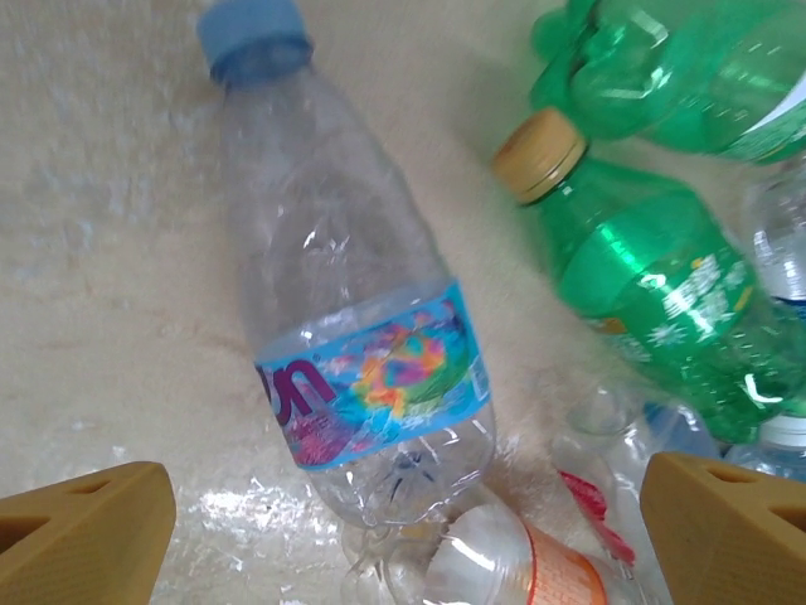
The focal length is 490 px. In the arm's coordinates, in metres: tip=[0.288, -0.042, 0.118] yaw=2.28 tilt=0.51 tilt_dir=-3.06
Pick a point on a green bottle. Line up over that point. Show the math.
Green bottle: pixel (634, 251)
Spot straight below the gripper: (347, 409)
Offset right in the picture ~ 0.094 m
Offset up in the picture ~ 0.047 m
Picture right, in the arm's axes = (cos(yaw), sin(yaw)) = (cos(2.28), sin(2.28)) = (-0.651, 0.759)
Picture up, in the arm's axes = (-sin(yaw), cos(yaw)) = (-0.759, -0.651)
Move = offset right * picture right + offset up * picture up = 0.094 * (-0.651, 0.759) + 0.047 * (-0.759, -0.651) = (-0.097, 0.041) m
Target = tip + move = (0.288, -0.042) + (-0.097, 0.041) = (0.191, -0.001) m
Distance to move = sqrt((-0.097)**2 + 0.041**2) = 0.105 m
Already lined up (within 0.02 m)? 0.105 >= 0.02, so no
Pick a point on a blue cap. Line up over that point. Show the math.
Blue cap: pixel (256, 40)
Spot straight below the gripper: (347, 409)
Offset right in the picture ~ -0.026 m
Offset up in the picture ~ 0.104 m
Picture right, in the arm's axes = (cos(yaw), sin(yaw)) = (cos(2.28), sin(2.28)) = (-0.651, 0.759)
Picture up, in the arm's axes = (-sin(yaw), cos(yaw)) = (-0.759, -0.651)
Move = offset right * picture right + offset up * picture up = -0.026 * (-0.651, 0.759) + 0.104 * (-0.759, -0.651) = (-0.062, -0.087) m
Target = tip + move = (0.288, -0.042) + (-0.062, -0.087) = (0.226, -0.129) m
Distance to move = sqrt((-0.062)**2 + (-0.087)**2) = 0.107 m
Already lined up (within 0.02 m)? 0.107 >= 0.02, so no
